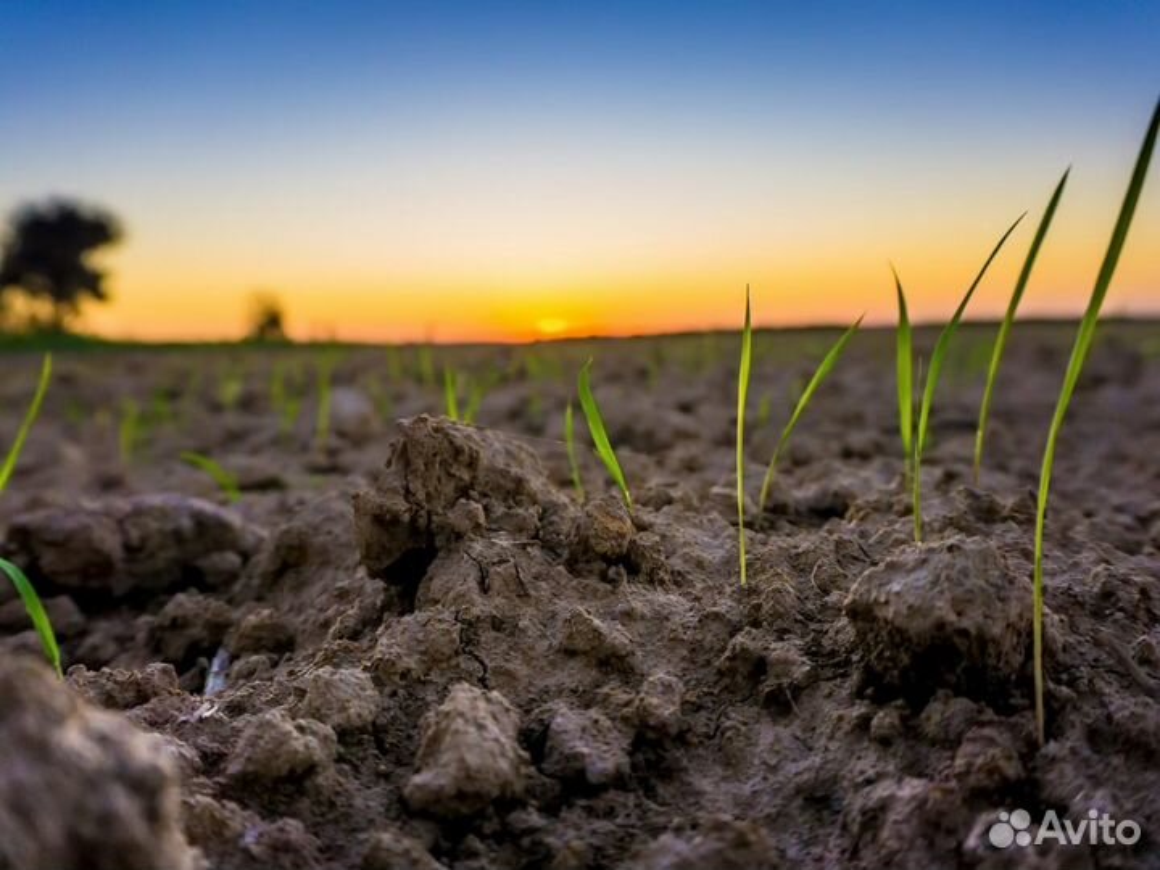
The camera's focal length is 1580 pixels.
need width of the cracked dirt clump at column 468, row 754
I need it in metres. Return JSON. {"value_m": 0.021}
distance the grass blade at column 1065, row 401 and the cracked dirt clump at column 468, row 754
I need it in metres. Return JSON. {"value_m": 0.134}
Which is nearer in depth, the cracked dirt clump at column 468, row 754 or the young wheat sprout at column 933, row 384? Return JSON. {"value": "cracked dirt clump"}
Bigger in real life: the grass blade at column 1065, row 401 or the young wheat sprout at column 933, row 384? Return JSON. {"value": "grass blade"}
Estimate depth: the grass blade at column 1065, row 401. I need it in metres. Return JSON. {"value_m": 0.308}
